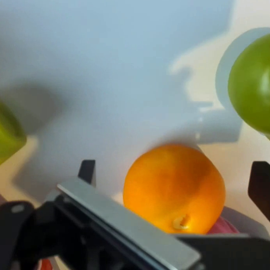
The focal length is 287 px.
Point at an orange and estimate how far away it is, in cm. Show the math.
Pixel: (175, 187)
Endpoints: (135, 161), (220, 215)
Size in the image = √((220 − 135)² + (215 − 161)²) = 101 px
Physical size ≈ 7.3 cm
Distance = focal length × physical size / size in the image = 287 × 7.3 / 101 = 20.7 cm
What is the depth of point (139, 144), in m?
0.234
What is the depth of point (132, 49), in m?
0.194
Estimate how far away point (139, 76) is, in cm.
20.5
